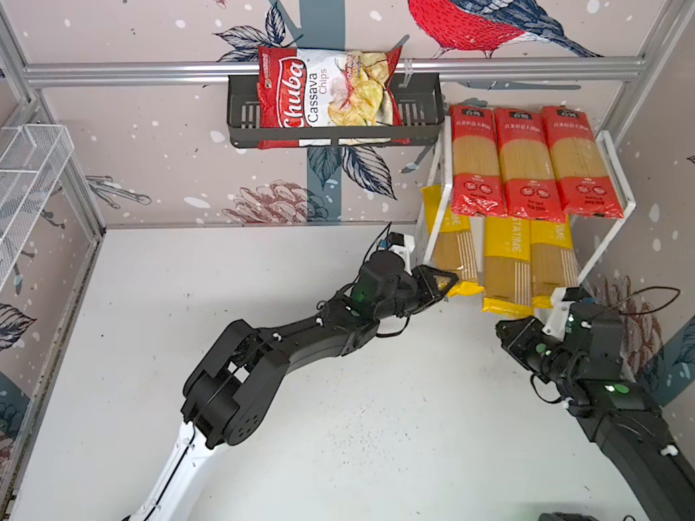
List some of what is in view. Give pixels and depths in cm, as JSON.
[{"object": "red cassava chips bag", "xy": [346, 88], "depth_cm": 88.8}]
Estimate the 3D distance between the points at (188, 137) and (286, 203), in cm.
29.1
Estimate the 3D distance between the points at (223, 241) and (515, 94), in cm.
74.8
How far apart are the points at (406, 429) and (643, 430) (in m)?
0.42
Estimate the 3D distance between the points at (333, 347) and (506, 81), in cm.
68.8
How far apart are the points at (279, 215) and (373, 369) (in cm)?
48.8
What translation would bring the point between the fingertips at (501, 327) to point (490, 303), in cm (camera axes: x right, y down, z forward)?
-1.2, -4.0, 1.6
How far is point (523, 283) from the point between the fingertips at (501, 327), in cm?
10.4
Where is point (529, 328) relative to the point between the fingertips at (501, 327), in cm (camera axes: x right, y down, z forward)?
-0.1, -1.2, -10.9
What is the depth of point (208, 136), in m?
1.09
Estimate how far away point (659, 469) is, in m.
0.49
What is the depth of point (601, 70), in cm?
95.1
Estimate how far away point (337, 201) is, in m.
1.23
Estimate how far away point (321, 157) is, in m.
1.14
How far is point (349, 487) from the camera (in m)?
0.84
